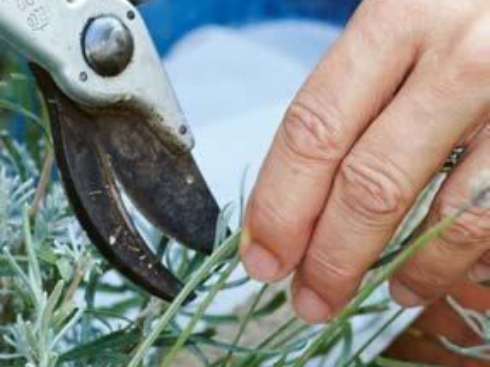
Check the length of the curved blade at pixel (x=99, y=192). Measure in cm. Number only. 7.0
